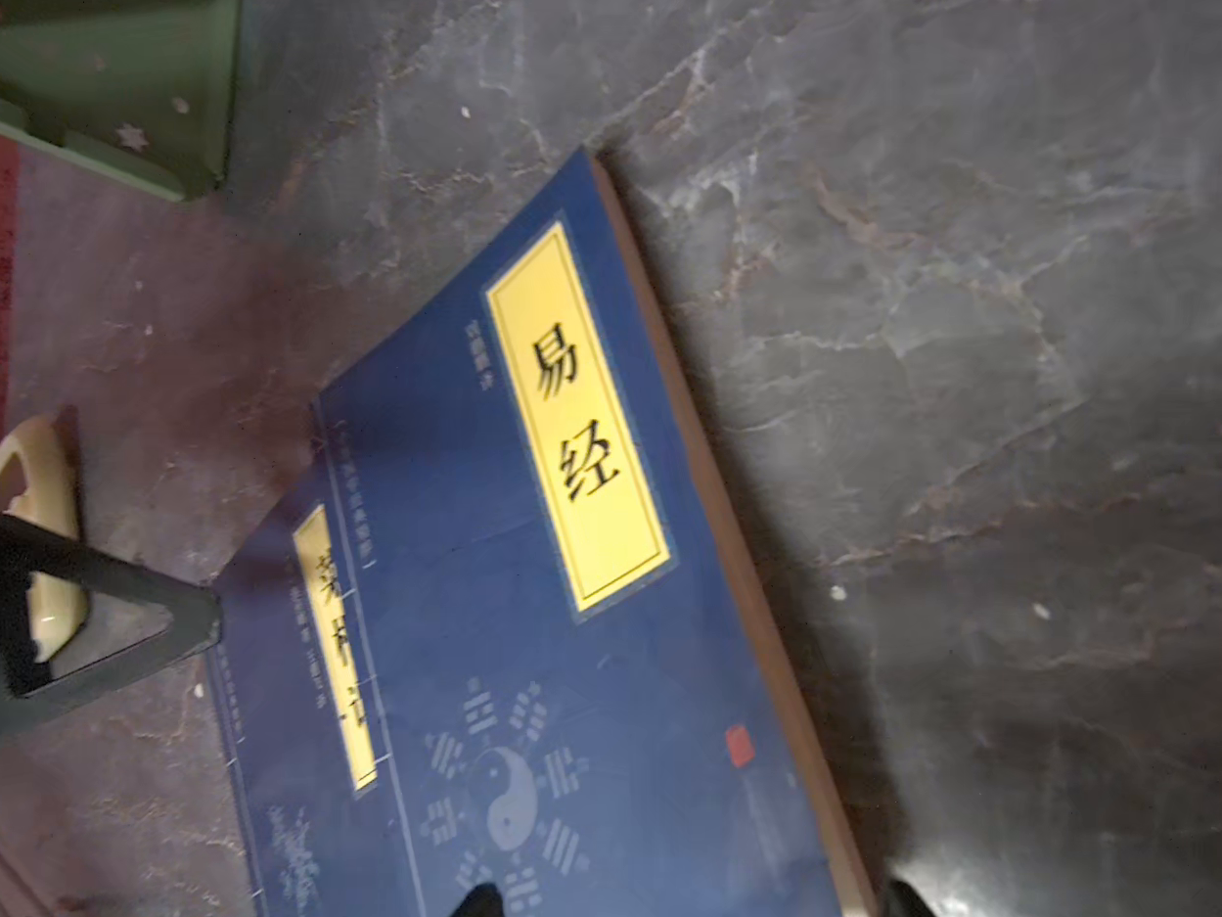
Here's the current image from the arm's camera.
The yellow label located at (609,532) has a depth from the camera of 6 inches.
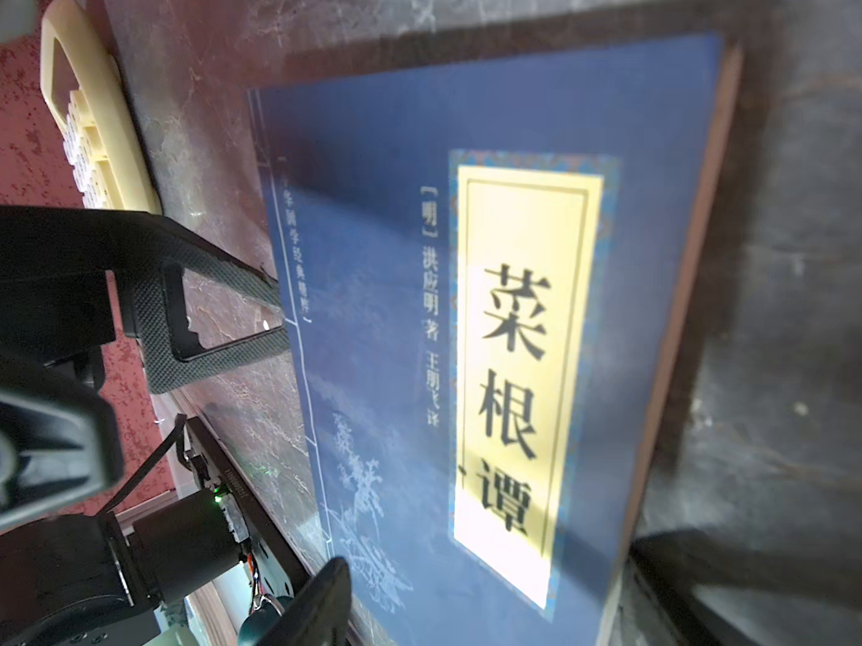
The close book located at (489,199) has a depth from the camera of 3 inches.
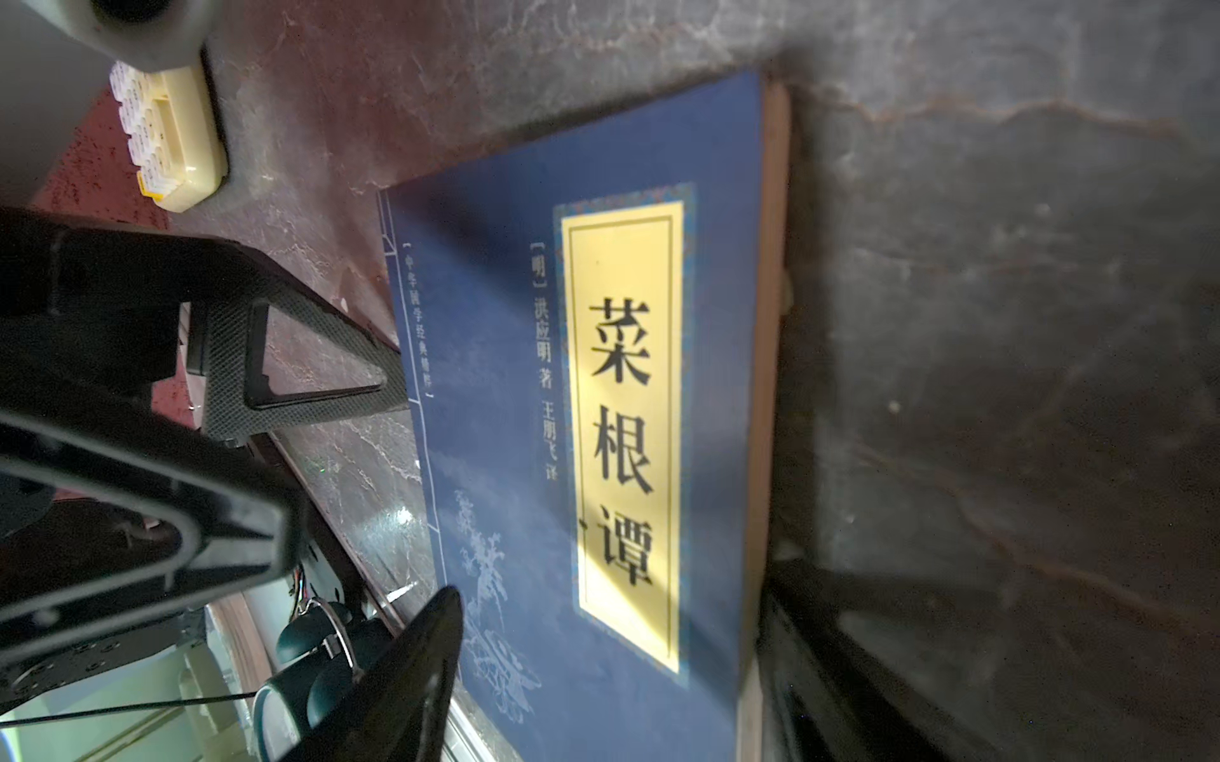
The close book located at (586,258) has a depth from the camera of 3 inches.
